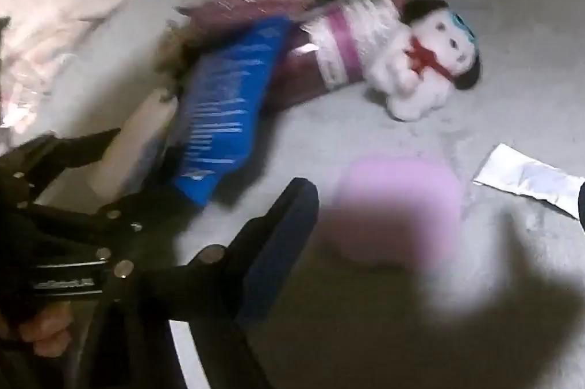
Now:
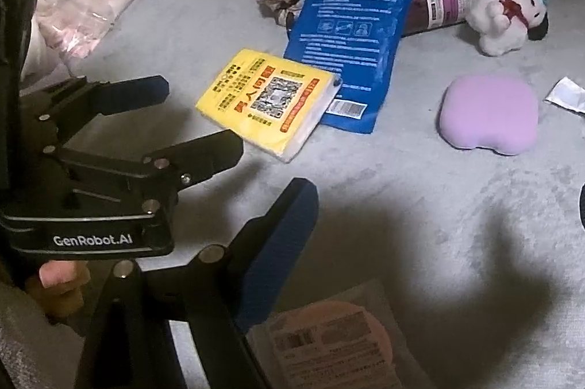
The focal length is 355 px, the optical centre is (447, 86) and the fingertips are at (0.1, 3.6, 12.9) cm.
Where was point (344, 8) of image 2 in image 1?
[226, 76]
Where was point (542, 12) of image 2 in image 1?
[470, 53]
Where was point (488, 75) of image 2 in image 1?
[394, 155]
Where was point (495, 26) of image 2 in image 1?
[401, 86]
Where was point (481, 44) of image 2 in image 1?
[390, 107]
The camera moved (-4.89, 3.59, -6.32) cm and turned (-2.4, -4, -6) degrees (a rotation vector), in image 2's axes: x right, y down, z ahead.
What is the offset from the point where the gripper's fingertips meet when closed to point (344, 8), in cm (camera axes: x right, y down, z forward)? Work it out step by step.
In image 1: (226, 76)
Lens distortion: too large to triangulate
Depth ≈ 26.4 cm
Right of the camera ≈ -8.1 cm
Down from the camera ≈ -6.1 cm
From the fingertips = (right, down, depth) - fingertips = (-8.1, -6.1, 26.4) - (0.1, 3.6, 12.9) = (-8.2, -9.7, 13.5) cm
Between the fingers? no
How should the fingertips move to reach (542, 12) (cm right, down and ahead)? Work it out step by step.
In image 1: (470, 53)
Lens distortion: too large to triangulate
Depth ≈ 29.8 cm
Right of the camera ≈ 8.3 cm
Down from the camera ≈ -6.5 cm
From the fingertips = (right, down, depth) - fingertips = (8.3, -6.5, 29.8) - (0.1, 3.6, 12.9) = (8.2, -10.1, 16.9) cm
Between the fingers? no
